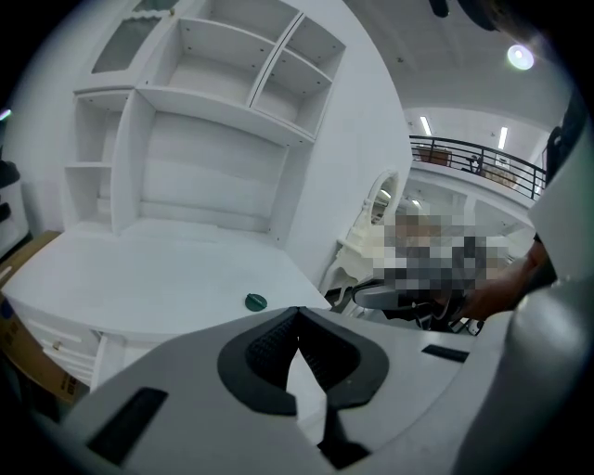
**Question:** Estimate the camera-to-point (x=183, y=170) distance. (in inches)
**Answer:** About 20.3 inches.

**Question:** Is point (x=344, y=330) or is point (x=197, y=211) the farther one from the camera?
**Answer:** Point (x=197, y=211).

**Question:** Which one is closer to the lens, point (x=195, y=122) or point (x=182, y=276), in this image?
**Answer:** Point (x=182, y=276).

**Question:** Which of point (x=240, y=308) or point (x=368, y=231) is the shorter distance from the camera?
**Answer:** Point (x=240, y=308).

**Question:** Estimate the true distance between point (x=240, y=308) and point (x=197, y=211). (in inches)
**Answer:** About 22.2 inches.

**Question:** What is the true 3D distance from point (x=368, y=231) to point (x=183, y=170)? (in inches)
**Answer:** About 61.7 inches.

